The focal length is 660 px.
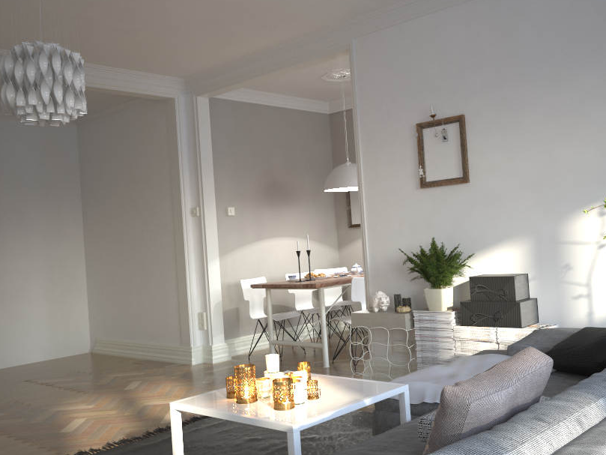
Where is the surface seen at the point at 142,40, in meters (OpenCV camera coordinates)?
(-1.26, -1.47, 5.30)

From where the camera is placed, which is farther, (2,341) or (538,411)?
(2,341)

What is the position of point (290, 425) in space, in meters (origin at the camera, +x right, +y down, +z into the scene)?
(-0.04, 0.67, 2.25)

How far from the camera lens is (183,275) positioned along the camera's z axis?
21.6 ft

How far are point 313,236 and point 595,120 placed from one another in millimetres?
4362

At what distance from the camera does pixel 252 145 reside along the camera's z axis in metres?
7.27

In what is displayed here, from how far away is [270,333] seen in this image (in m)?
6.33

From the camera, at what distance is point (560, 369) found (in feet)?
9.83

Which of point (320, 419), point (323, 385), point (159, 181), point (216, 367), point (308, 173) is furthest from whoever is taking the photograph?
point (308, 173)

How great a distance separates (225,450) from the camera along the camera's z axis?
12.1ft

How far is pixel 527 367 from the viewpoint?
1.51 m

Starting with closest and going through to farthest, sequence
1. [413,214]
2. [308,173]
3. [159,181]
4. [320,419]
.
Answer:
[320,419] → [413,214] → [159,181] → [308,173]

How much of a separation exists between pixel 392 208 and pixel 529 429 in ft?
12.3

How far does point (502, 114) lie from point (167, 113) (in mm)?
3579

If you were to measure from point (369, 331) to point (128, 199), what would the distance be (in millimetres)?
3372

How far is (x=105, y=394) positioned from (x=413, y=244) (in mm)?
2750

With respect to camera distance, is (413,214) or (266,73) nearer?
(413,214)

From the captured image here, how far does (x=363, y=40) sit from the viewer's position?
5.10m

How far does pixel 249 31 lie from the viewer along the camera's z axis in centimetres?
520

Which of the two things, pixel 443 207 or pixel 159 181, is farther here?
pixel 159 181

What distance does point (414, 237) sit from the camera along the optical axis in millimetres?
4826

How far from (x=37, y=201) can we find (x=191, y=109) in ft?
7.44

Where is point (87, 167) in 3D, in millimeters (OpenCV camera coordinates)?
(-2499, -695, 7832)
